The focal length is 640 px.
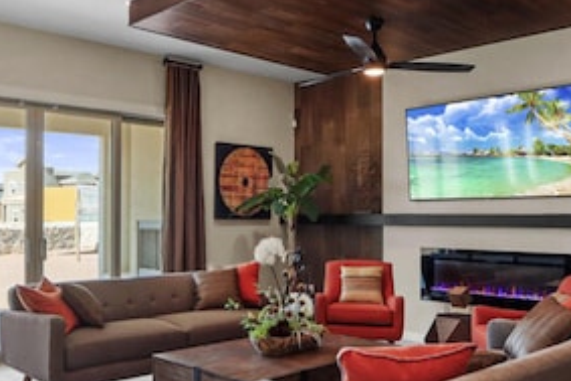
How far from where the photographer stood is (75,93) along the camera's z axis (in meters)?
5.94

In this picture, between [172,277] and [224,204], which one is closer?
[172,277]

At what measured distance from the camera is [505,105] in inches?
230

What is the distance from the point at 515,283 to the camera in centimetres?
583

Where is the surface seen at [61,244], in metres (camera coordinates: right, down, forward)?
(-2.12, 0.51, 5.86)

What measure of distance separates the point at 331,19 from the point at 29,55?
9.30ft

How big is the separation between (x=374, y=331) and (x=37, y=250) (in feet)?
10.1

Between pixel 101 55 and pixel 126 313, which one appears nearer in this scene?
pixel 126 313

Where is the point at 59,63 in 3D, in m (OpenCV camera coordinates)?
(-2.11, -1.18, 5.84)

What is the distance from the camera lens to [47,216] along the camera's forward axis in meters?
5.76

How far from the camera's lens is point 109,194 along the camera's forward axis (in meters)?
6.25

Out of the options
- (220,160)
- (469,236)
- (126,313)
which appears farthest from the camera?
(220,160)

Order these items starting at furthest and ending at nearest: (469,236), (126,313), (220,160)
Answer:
(220,160)
(469,236)
(126,313)

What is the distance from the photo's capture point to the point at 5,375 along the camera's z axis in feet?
16.0

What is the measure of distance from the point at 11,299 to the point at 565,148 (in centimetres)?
454

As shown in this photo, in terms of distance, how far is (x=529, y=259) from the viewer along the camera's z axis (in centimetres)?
574

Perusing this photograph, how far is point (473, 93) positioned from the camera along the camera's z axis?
241 inches

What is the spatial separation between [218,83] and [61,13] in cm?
225

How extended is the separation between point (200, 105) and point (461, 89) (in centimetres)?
267

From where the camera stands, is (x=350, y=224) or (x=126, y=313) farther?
(x=350, y=224)

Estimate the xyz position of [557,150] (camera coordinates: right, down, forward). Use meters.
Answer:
(2.24, -0.33, 5.53)

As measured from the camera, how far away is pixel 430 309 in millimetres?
6328

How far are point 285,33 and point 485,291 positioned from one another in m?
3.00
